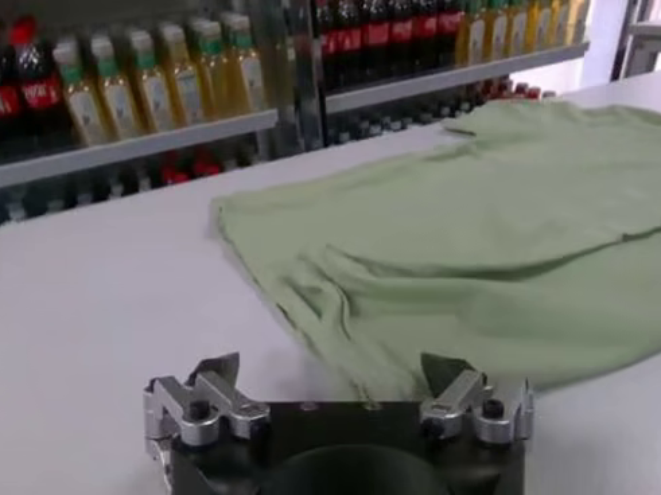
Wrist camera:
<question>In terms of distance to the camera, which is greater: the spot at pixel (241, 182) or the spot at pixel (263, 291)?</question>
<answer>spot at pixel (241, 182)</answer>
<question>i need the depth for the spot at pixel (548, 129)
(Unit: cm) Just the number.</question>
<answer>54.8</answer>
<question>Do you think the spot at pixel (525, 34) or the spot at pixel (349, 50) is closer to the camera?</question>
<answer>spot at pixel (349, 50)</answer>
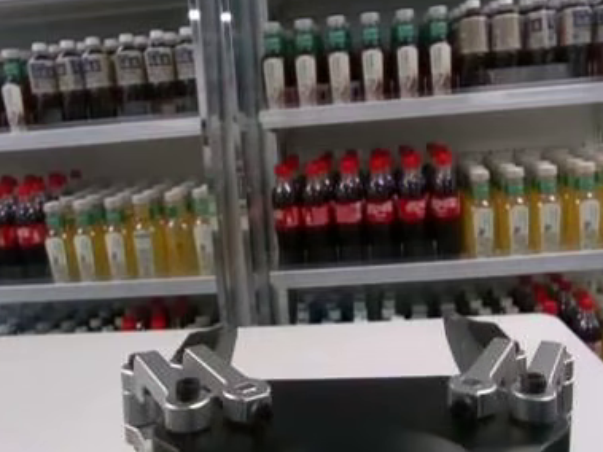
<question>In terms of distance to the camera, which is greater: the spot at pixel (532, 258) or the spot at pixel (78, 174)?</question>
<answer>spot at pixel (78, 174)</answer>
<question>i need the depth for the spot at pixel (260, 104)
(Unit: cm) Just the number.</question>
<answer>118.0</answer>
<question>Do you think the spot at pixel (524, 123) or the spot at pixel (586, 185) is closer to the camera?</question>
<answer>spot at pixel (586, 185)</answer>
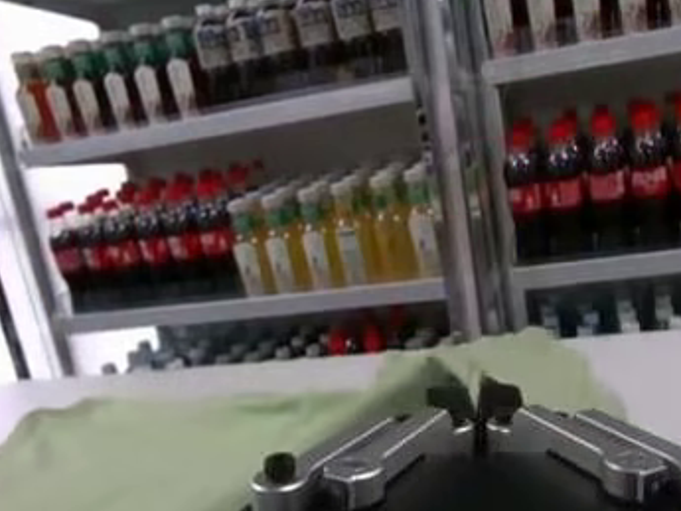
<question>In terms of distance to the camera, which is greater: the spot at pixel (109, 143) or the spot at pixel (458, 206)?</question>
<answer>spot at pixel (109, 143)</answer>
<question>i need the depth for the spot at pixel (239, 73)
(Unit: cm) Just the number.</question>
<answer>130.9</answer>
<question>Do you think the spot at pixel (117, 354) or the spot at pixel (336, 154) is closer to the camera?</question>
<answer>spot at pixel (336, 154)</answer>
